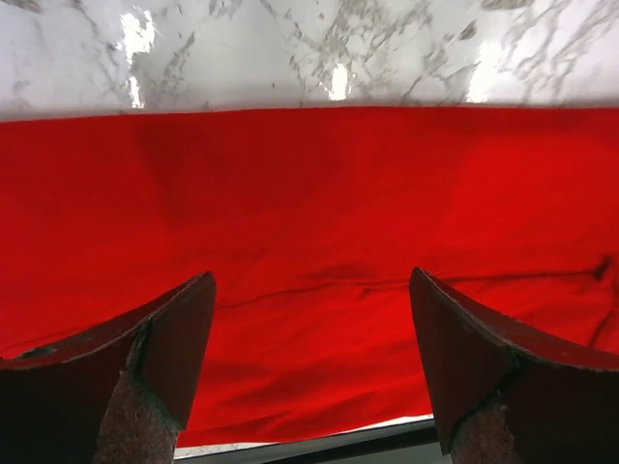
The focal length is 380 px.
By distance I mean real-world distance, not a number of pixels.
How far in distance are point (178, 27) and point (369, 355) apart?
0.208 metres

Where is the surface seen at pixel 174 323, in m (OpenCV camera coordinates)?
(-0.040, 0.025, 0.107)

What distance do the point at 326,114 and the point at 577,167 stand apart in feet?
0.479

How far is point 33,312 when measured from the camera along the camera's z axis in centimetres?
17.8

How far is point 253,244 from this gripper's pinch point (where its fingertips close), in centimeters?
4.9

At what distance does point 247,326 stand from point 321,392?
8.2 cm

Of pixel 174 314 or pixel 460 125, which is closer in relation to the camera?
pixel 174 314

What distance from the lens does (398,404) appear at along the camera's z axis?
27.4cm

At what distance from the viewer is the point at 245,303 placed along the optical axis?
20.3cm

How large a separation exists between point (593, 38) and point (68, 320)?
0.927ft

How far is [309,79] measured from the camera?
0.155 metres

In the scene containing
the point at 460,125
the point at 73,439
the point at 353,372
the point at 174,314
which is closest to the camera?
the point at 73,439

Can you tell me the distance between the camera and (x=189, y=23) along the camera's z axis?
13.6 cm

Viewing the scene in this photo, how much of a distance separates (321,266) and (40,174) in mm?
131

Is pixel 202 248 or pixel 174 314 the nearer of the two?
pixel 174 314

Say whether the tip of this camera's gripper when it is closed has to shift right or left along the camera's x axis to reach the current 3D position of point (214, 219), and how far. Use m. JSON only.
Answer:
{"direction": "left", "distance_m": 0.045}

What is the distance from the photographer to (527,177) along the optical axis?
20.2 cm

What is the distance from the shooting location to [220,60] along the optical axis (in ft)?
0.474

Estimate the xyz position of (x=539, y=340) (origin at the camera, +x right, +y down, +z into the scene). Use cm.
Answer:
(4.9, 2.3, 8.1)

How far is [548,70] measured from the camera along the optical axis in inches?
6.92

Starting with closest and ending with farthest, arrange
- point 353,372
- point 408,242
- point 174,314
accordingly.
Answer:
point 174,314 < point 408,242 < point 353,372

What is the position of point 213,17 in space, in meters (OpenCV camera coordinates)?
(-0.037, -0.079, 0.137)

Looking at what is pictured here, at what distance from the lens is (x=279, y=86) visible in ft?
0.506

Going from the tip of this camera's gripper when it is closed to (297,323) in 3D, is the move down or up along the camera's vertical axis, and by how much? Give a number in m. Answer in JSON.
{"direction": "down", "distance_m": 0.033}

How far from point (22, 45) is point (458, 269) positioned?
22.8 centimetres

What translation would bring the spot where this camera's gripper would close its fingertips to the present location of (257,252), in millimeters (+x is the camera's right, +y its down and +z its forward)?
(-27, -9, 40)

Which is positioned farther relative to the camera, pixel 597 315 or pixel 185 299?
pixel 597 315
